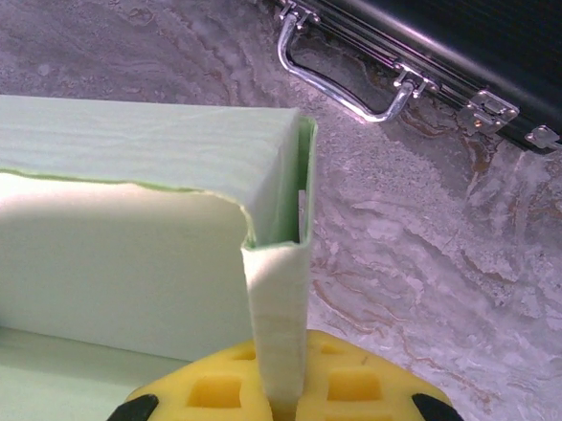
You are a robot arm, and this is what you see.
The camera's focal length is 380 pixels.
The paper box at pixel (115, 241) has a depth from the camera of 11.0 cm.
Relative to the camera, the spot at pixel (188, 342) sits at a depth of 12.9 cm.
Looking through the camera, the spot at pixel (322, 124) is about 28.1 cm away.
The estimated depth of the spot at pixel (348, 140) from the camera is 27.7 cm.
The z-distance from the camera to the spot at pixel (155, 61) is 30.3 cm.
The spot at pixel (71, 413) sits 12.7 cm from the camera.
